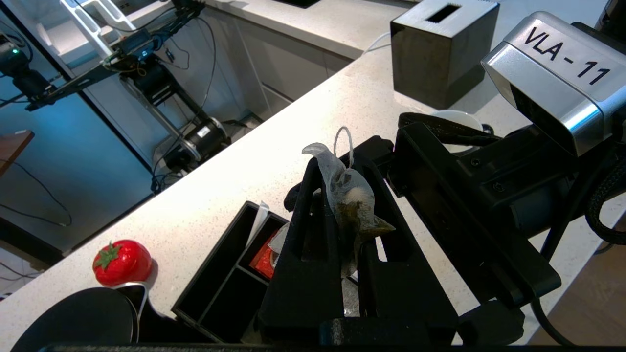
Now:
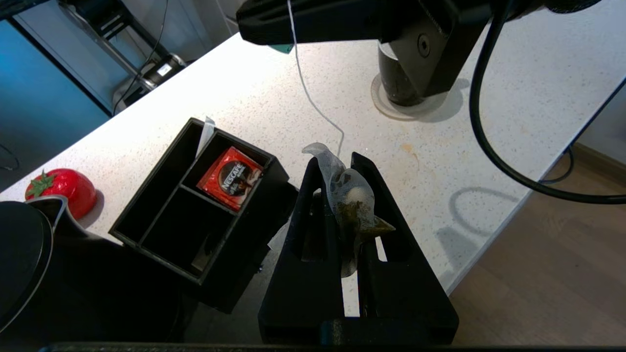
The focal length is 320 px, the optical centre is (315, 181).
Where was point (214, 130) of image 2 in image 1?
[268, 213]
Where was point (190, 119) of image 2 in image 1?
[246, 202]
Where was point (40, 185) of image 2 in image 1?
[107, 255]
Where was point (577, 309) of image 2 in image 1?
out of view
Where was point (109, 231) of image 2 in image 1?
[172, 309]
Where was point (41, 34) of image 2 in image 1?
[101, 101]
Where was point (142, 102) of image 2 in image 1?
[193, 176]
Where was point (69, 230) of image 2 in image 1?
[148, 314]
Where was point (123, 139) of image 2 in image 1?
[177, 210]
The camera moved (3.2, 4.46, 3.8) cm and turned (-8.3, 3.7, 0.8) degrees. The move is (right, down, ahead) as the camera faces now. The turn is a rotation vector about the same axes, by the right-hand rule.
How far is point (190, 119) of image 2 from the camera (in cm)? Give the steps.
Same point in image 1: (246, 202)
Lens distortion: small
With the camera's turn undone = (246, 202) rotated by (8.3, -3.7, -0.8) degrees = (224, 157)
Shift in y = 157 − 119 = 38 px
Pixels from centre = 157 − 181 = -24 px
Depth = (focal length × move down − pixels from centre × move ahead) / shift = (320 × 4.46 − (-24) × 3.8) / 38 = (1427.2 − (-91.2)) / 38 = 1518.4 / 38 = 40.0 cm
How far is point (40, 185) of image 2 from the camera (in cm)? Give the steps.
Same point in image 1: (107, 255)
Lens distortion: small
With the camera's turn undone = (107, 255) rotated by (8.3, -3.7, -0.8) degrees = (83, 213)
Shift in x = 83 − 40 = 43 px
Pixels from centre = 83 − 315 = -232 px
Depth = (focal length × move right − pixels from centre × move ahead) / shift = (320 × 3.2 − (-232) × 3.8) / 43 = (1024 − (-881.6)) / 43 = 1905.6 / 43 = 44.3 cm
